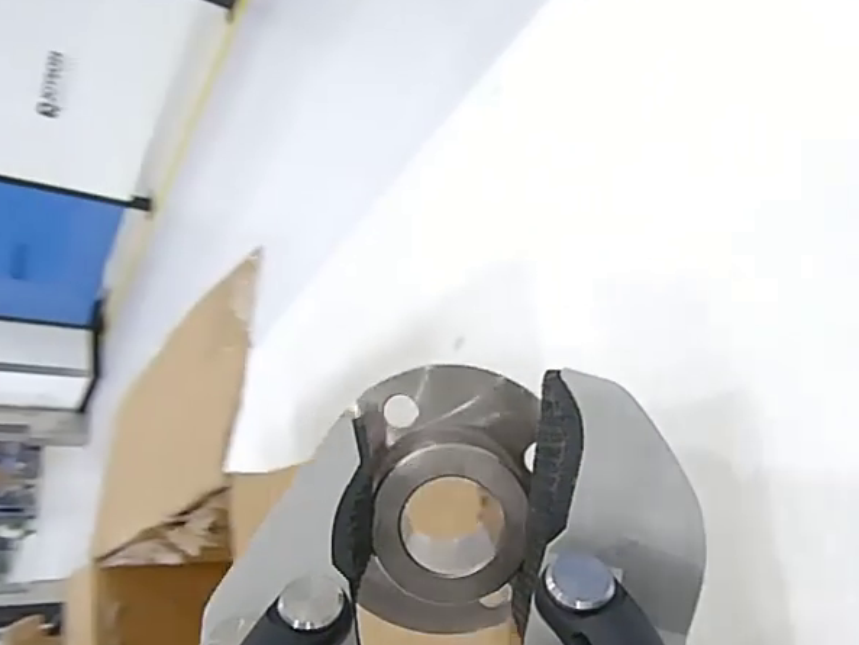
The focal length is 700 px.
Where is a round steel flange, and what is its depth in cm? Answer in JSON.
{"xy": [445, 432], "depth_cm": 12.4}
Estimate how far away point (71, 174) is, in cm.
345.1
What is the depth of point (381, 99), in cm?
194.3
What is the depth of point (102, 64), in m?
2.960
